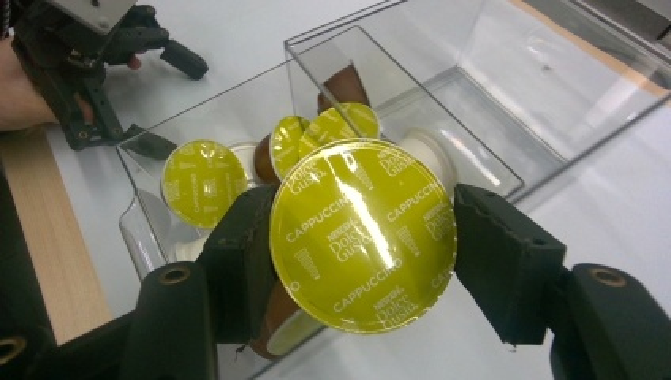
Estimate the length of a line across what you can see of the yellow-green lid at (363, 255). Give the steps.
Physical size ≈ 5.0 cm
Opposite edges: (363, 140), (363, 333)
Size in pixels = 333 - 140 = 193 px
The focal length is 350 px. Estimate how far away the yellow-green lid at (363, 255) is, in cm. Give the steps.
Distance from the camera = focal length × physical size / size in pixels = 350 × 5.0 / 193 = 9.1 cm
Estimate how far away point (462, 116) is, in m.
0.32
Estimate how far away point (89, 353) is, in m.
0.06
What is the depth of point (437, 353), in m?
0.23
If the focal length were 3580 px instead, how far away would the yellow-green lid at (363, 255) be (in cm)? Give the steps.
Distance from the camera = focal length × physical size / size in pixels = 3580 × 5.0 / 193 = 92.7 cm
